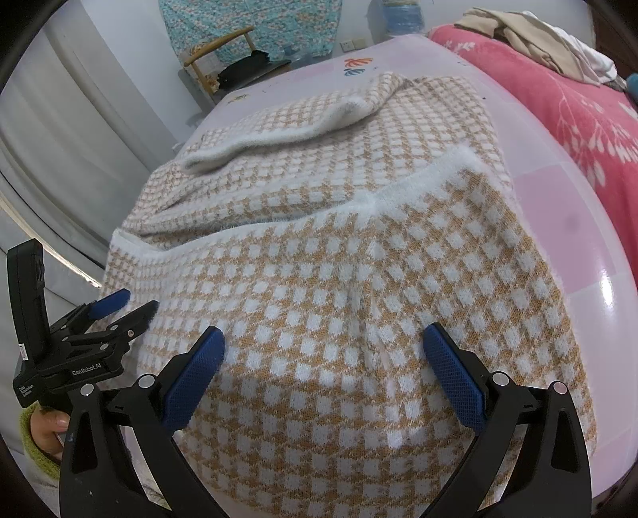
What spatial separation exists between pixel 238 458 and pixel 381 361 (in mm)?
83

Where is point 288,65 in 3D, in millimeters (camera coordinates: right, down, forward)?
(-183, -957, 904)

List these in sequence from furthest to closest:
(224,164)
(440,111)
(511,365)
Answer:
(224,164) > (440,111) > (511,365)

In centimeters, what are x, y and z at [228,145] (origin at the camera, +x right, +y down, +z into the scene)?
(-9.2, -10.9, 19.8)

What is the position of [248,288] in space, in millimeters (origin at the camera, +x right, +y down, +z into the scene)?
(-40, 14, 120)

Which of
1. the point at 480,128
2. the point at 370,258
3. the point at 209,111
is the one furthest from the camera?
the point at 209,111

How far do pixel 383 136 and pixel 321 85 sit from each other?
0.291m

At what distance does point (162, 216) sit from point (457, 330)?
0.264m

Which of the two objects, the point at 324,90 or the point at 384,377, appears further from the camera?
the point at 324,90

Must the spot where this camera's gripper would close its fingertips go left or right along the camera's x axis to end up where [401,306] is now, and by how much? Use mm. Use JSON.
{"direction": "right", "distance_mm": 31}

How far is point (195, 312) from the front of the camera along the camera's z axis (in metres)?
0.123

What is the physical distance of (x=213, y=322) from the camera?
115 mm

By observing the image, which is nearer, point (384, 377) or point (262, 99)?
point (384, 377)

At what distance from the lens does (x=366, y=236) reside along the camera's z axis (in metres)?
0.112

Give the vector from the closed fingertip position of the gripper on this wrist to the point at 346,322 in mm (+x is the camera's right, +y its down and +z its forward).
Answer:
(8, -9, -24)

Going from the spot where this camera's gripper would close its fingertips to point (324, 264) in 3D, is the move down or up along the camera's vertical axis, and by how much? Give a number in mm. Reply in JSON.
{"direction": "up", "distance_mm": 35}

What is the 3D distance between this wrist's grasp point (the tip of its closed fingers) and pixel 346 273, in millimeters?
37

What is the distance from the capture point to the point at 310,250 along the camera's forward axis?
0.119 metres

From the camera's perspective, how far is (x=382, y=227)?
11.3cm

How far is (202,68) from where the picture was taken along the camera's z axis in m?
1.054

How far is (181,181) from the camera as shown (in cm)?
25.4

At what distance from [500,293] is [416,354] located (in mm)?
44

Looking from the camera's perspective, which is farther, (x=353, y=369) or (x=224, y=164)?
(x=224, y=164)

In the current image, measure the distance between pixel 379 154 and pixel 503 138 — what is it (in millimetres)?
119

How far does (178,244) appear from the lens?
0.208 metres

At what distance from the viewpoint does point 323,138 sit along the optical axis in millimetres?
186

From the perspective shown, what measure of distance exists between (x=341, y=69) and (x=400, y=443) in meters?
0.541
